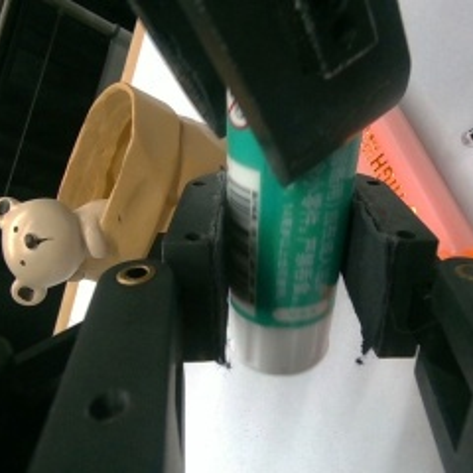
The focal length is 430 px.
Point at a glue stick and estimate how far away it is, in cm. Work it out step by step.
Pixel: (286, 219)
Edges: (229, 234), (343, 234)
Size in pixels = 343 - 229 = 114 px
True size ≈ 2.3 cm
Distance from the camera = focal length × true size / size in pixels = 430 × 2.3 / 114 = 8.7 cm
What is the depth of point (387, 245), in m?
0.075
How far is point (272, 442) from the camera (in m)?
0.166
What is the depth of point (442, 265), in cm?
7.5
